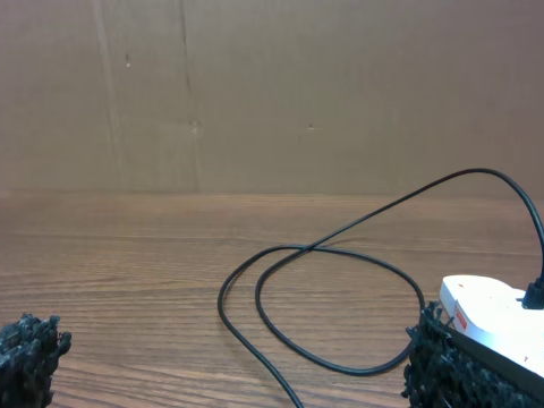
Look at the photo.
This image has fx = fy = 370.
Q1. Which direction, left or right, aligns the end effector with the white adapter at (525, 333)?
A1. right

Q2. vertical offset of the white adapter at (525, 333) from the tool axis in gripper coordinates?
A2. down: 4.8 inches

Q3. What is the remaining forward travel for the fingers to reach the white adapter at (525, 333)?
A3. 5.0 inches

